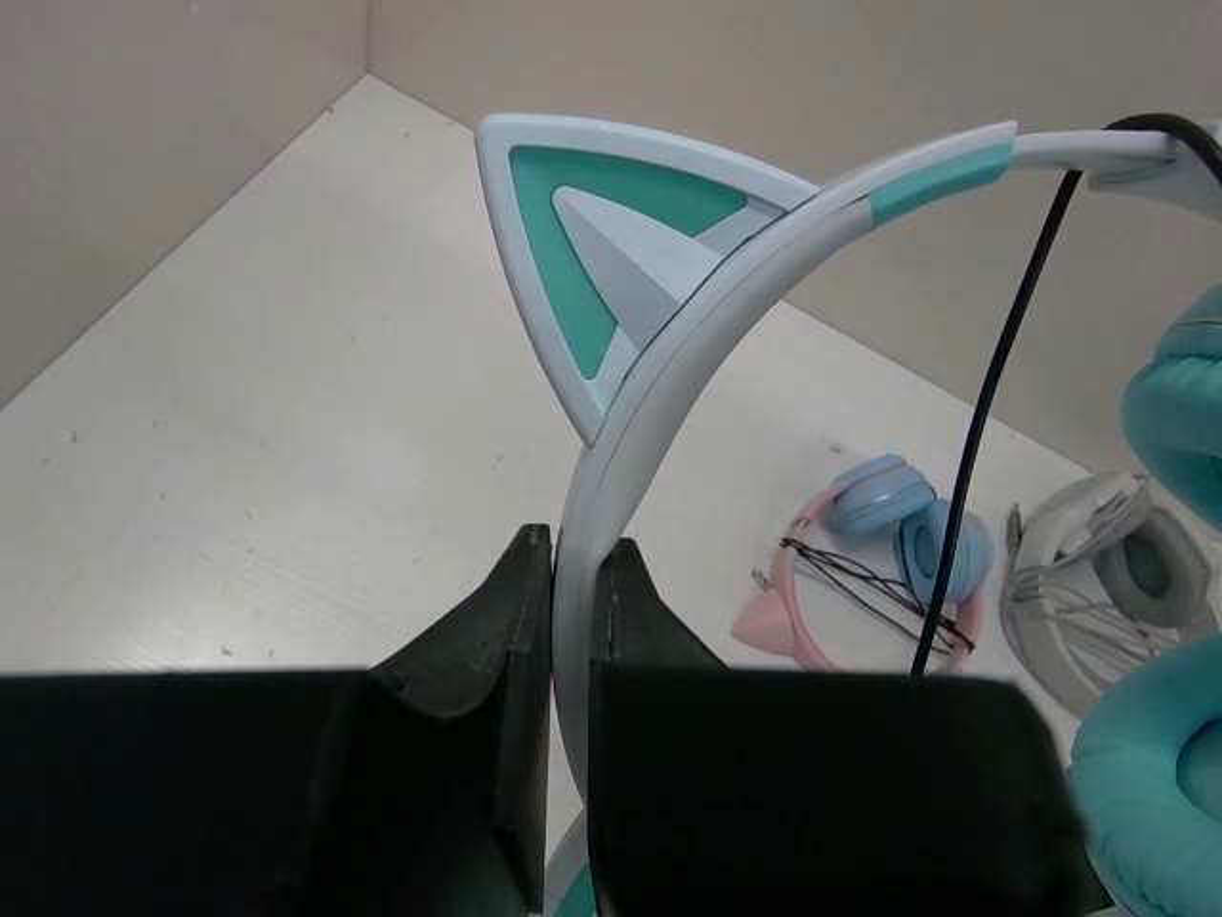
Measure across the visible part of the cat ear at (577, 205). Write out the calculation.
Real size ≈ 4.2 cm
Endpoints: (483, 121), (684, 300)
Apparent size = √((684 − 483)² + (300 − 121)²) = 269 px
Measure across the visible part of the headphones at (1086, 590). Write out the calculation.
Real size ≈ 19.0 cm
Endpoints: (1008, 639), (1185, 530)
Apparent size = √((1185 − 1008)² + (639 − 530)²) = 208 px
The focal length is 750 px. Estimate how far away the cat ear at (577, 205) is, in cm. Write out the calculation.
Depth = focal length × real size / apparent size = 750 × 4.2 / 269 = 11.7 cm
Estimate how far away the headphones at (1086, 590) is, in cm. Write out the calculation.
Depth = focal length × real size / apparent size = 750 × 19.0 / 208 = 68.5 cm
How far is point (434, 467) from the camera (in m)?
0.573
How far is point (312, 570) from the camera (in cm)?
51.0
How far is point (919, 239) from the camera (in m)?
0.669
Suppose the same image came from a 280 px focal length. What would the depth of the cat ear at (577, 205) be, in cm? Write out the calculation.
Depth = focal length × real size / apparent size = 280 × 4.2 / 269 = 4.4 cm
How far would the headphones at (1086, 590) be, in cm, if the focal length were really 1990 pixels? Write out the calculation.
Depth = focal length × real size / apparent size = 1990 × 19.0 / 208 = 181.8 cm
